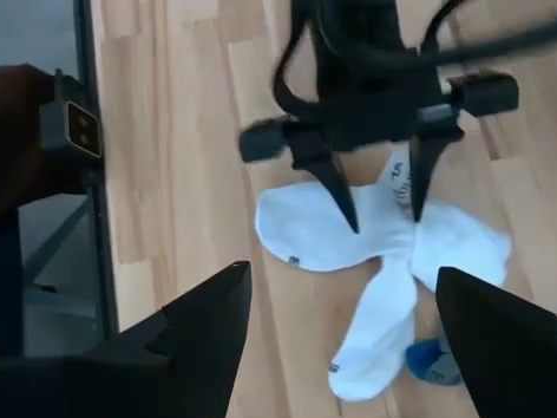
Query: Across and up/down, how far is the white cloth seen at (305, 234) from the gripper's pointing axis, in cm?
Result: left: 1.7 centimeters, down: 7.7 centimeters
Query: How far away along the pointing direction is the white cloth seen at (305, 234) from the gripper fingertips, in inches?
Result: 8.4 inches
